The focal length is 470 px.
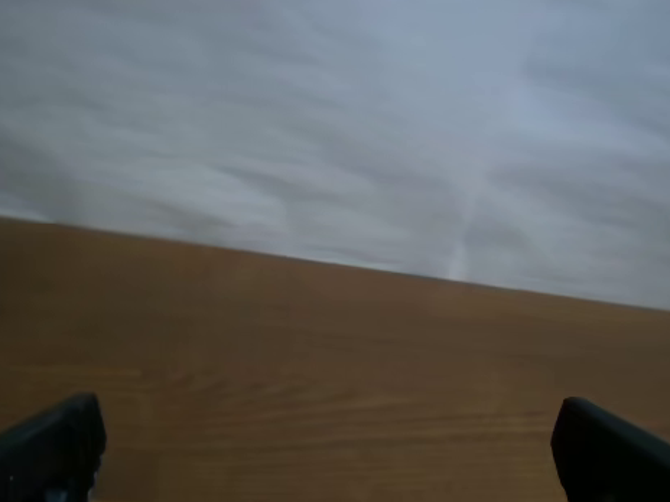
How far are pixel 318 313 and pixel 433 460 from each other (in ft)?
0.707

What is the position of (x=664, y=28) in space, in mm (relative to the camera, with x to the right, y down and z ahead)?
(398, -270, 570)

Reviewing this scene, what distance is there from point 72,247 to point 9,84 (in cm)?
20.8

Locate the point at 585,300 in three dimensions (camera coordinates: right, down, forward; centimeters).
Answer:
(38.0, 7.6, 71.4)

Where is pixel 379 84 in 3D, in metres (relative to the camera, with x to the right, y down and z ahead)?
(0.054, -0.205, 0.576)

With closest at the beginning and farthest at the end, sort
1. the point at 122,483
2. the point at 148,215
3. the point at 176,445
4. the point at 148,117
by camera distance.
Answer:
the point at 122,483
the point at 176,445
the point at 148,117
the point at 148,215

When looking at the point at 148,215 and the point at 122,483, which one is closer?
the point at 122,483

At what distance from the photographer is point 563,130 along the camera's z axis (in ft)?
2.012

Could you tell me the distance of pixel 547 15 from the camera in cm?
55.6

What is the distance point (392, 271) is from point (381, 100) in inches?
9.45

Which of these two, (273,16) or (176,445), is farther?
(273,16)

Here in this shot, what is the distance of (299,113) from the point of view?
23.00 inches

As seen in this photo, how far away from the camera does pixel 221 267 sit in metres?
0.593

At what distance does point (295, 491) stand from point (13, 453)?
0.948 ft

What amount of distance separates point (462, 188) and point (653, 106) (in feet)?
0.854

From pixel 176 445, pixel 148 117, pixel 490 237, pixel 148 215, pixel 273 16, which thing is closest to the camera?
pixel 176 445

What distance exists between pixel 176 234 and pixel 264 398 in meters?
0.323

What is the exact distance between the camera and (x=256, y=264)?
0.619 meters

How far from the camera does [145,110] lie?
1.873 ft

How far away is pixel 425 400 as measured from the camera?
440 mm

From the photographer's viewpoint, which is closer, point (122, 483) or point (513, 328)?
point (122, 483)

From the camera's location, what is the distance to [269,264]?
62.6 centimetres

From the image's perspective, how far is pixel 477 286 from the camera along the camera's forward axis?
2.263ft
